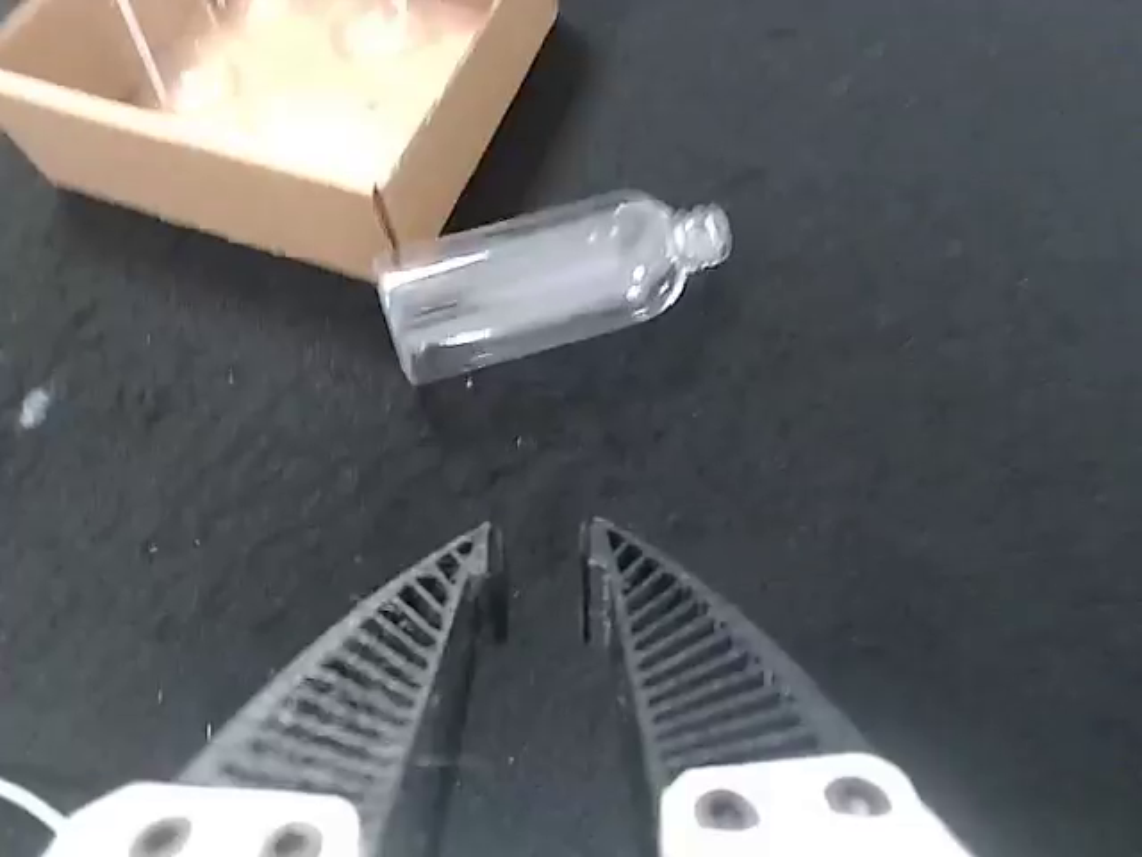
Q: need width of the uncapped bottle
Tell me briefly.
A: Edge to edge, the uncapped bottle spans 0.043 m.
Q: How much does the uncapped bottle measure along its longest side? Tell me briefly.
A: Physically, the uncapped bottle is about 0.116 m in length.
